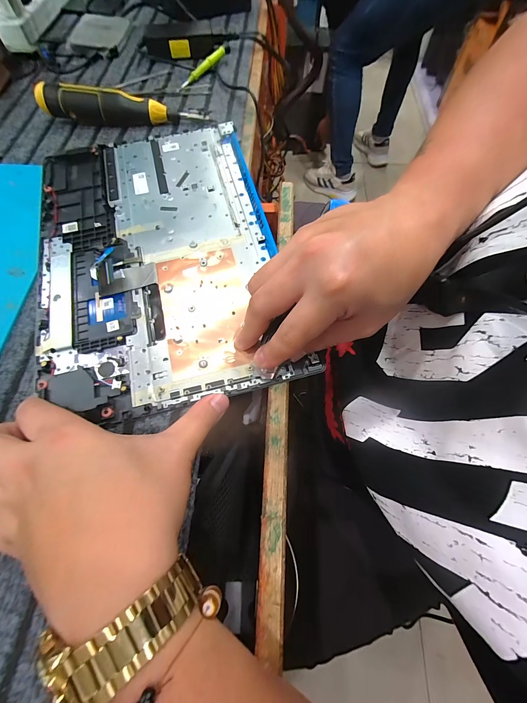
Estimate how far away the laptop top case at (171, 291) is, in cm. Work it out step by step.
Edge pixels: (154, 138), (154, 412)
True span ≈ 28.9 cm
Span in the image = 412 - 138 = 274 px
Focal length ≈ 290 px
Distance = focal length × true span / span in the image = 290 × 28.9 / 274 = 30.6 cm
